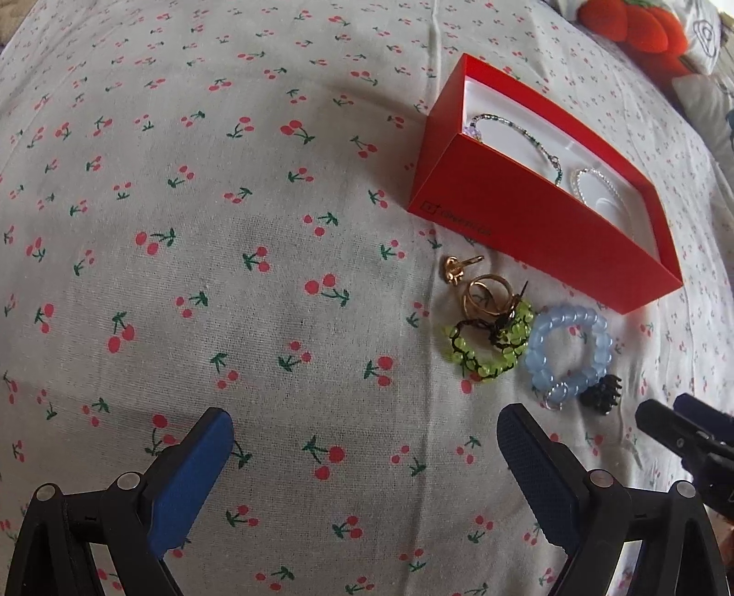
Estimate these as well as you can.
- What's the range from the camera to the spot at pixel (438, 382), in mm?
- It's 143 mm away.
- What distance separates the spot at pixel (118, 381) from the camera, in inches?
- 4.2 in from the camera.
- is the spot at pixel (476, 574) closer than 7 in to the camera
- Yes
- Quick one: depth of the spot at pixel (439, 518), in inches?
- It's roughly 4.7 in from the lens.
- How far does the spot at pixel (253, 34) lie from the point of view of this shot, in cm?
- Maybe 18.0 cm.
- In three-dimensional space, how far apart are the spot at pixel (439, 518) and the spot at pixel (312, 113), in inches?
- That's roughly 8.4 in.
